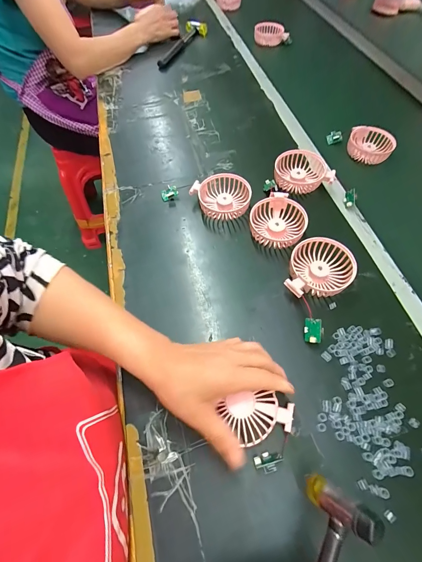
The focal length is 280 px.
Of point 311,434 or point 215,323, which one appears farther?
point 215,323

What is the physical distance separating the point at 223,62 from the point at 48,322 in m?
0.767

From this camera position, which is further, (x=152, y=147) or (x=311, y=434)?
(x=152, y=147)

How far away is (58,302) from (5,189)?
1528 millimetres

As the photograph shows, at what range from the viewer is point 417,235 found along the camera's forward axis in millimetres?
692

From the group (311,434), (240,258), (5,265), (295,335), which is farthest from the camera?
(240,258)

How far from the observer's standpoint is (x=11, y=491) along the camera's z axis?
0.603ft

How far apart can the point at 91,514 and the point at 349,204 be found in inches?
20.76

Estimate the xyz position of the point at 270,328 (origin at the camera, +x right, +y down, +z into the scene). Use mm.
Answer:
(83, 66, 386)

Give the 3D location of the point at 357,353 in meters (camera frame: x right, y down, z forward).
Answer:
(0.189, 0.093, 0.360)

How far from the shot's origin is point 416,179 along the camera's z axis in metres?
0.624

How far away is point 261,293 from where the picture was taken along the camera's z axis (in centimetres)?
41.4

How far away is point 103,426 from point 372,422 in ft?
0.974

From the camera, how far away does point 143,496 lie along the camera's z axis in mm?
298

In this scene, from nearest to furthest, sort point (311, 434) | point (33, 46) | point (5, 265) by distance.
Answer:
point (5, 265) → point (311, 434) → point (33, 46)

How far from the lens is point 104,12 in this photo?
864 millimetres

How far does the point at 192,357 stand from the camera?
291 mm

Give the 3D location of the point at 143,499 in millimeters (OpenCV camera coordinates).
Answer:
(-72, 233, 297)

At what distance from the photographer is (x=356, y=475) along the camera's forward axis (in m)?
0.300

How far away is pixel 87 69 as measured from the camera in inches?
26.64

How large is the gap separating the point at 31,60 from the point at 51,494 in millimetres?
958

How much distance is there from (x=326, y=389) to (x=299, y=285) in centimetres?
13.4

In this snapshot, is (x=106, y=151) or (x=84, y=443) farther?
(x=106, y=151)
